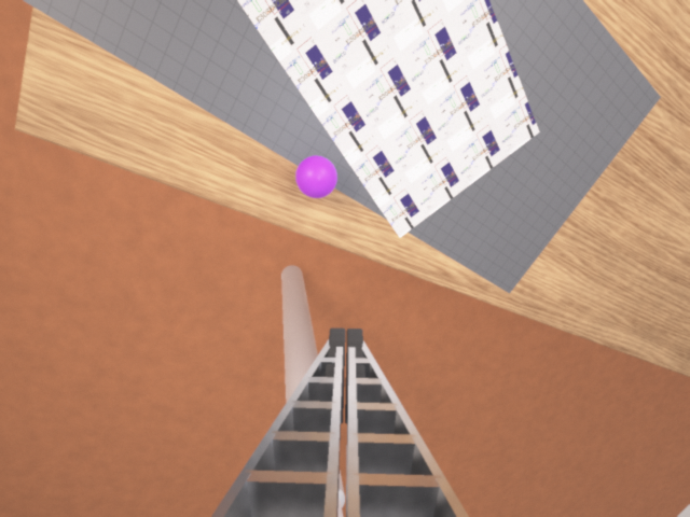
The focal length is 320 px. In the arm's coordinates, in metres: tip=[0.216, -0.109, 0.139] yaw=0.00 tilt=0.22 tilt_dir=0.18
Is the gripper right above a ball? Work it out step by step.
Ball: pixel (316, 177)
Where the gripper would land: (304, 221)
Offset right in the image ≈ 0.010 m
Offset up in the image ≈ 0.055 m
Image right, in the arm's axes = (cos(yaw), sin(yaw)) = (cos(0.00), sin(0.00)) = (1.000, 0.000)
Image up, in the arm's axes = (-sin(yaw), cos(yaw)) = (0.000, 1.000)
Move = offset right * image right + offset up * image up = 0.010 * (1.000, 0.000) + 0.055 * (0.000, 1.000) = (0.010, 0.055) m
Target = tip + move = (0.216, -0.109) + (0.010, 0.055) = (0.226, -0.054) m
Length of the move = sqrt(0.010^2 + 0.055^2) = 0.056 m
Lined up (within 0.02 m)? 0.056 >= 0.02, so no
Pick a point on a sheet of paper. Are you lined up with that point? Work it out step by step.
Sheet of paper: pixel (403, 92)
Where the gripper would land: (304, 221)
Offset right in the image ≈ 0.109 m
Offset up in the image ≈ 0.138 m
Image right, in the arm's axes = (cos(yaw), sin(yaw)) = (cos(0.00), sin(0.00)) = (1.000, 0.000)
Image up, in the arm's axes = (-sin(yaw), cos(yaw)) = (0.000, 1.000)
Move = offset right * image right + offset up * image up = 0.109 * (1.000, 0.000) + 0.138 * (0.000, 1.000) = (0.109, 0.138) m
Target = tip + move = (0.216, -0.109) + (0.109, 0.138) = (0.325, 0.029) m
Length of the move = sqrt(0.109^2 + 0.138^2) = 0.176 m
Lined up (within 0.02 m)? 0.176 >= 0.02, so no
